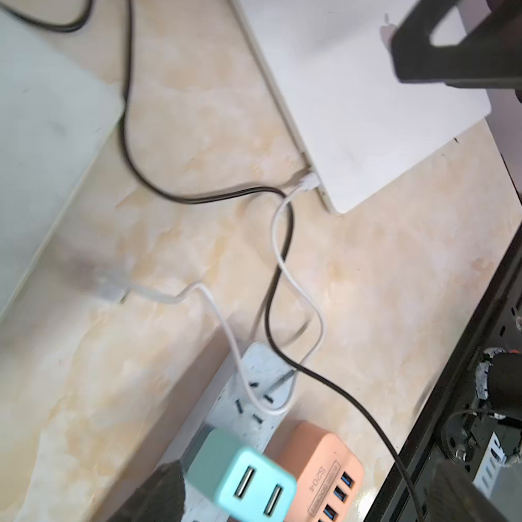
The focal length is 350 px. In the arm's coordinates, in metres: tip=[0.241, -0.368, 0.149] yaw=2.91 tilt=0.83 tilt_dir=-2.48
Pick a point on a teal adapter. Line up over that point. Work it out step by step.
Teal adapter: at (240, 489)
Spot straight below the gripper: (170, 411)
Offset right in the picture ≈ 0.014 m
Offset up in the picture ≈ -0.023 m
Picture right, in the arm's axes = (cos(yaw), sin(yaw)) = (cos(2.91), sin(2.91)) = (-0.973, 0.230)
Picture up, in the arm's axes = (-sin(yaw), cos(yaw)) = (-0.230, -0.973)
Move = offset right * picture right + offset up * picture up = 0.014 * (-0.973, 0.230) + (-0.023) * (-0.230, -0.973) = (-0.008, 0.026) m
New position = tip + move = (0.241, -0.368) + (-0.008, 0.026) = (0.233, -0.342) m
Distance to move = sqrt((-0.008)^2 + 0.026^2) = 0.027 m
Lined up before moving (within 0.02 m)? 0.027 >= 0.02, so no
